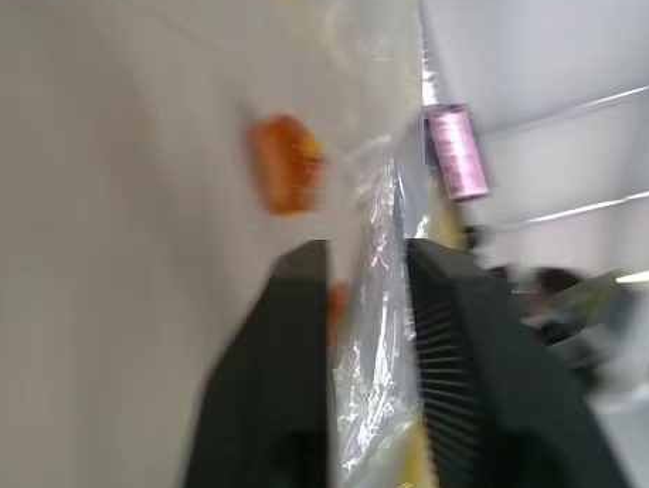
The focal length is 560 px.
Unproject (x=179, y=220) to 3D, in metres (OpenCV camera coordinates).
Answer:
(-0.064, -0.010, 0.248)

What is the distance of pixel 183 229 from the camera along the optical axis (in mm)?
248

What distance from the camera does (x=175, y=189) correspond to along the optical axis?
0.824ft

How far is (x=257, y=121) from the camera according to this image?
13.75 inches

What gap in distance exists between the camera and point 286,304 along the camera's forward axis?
75 mm

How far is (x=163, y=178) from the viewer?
0.245 meters

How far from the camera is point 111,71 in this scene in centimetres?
23.1

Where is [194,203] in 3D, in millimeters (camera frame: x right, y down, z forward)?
(-61, -19, 264)

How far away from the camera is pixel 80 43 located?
0.713 feet

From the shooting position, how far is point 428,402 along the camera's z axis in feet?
0.259

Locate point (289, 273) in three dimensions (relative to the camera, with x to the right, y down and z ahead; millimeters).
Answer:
(-5, 4, 83)

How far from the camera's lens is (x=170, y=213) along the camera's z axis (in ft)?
0.795

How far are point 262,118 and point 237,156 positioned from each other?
50 mm
